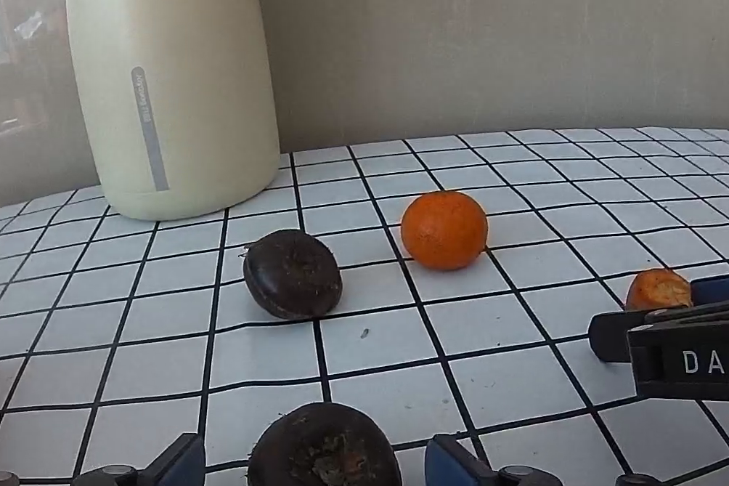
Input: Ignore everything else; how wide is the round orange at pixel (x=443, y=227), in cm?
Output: 4.2
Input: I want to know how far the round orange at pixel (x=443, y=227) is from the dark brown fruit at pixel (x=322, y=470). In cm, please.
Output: 14.3
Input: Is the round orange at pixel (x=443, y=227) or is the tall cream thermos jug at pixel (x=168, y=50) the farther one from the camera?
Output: tall cream thermos jug
